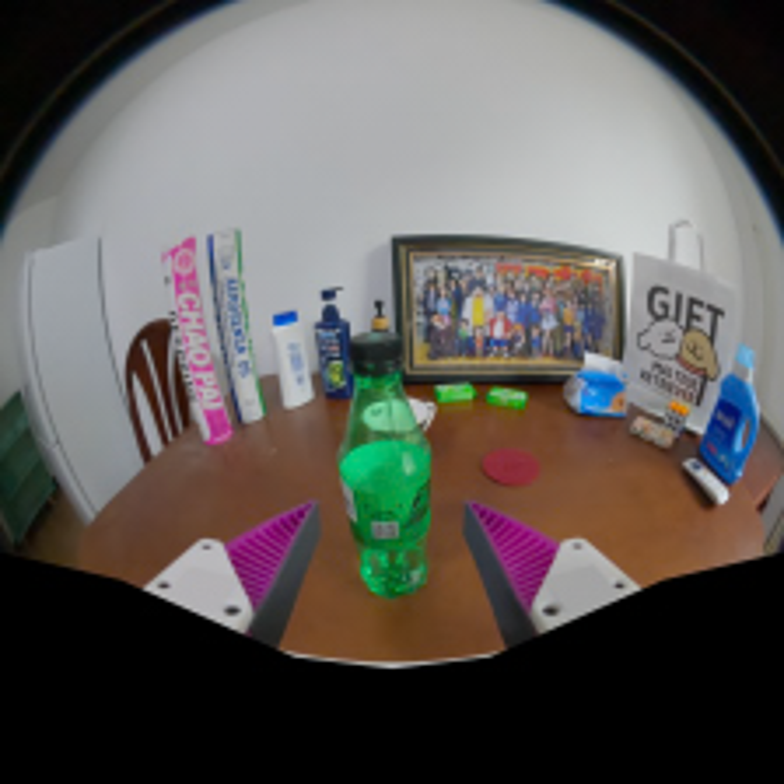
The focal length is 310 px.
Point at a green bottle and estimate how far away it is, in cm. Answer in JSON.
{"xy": [383, 456], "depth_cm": 18.1}
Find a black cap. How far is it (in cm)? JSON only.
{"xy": [372, 351], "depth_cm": 16.5}
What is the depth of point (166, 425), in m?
0.770
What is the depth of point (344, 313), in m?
0.779
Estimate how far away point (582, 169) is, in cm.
54.2
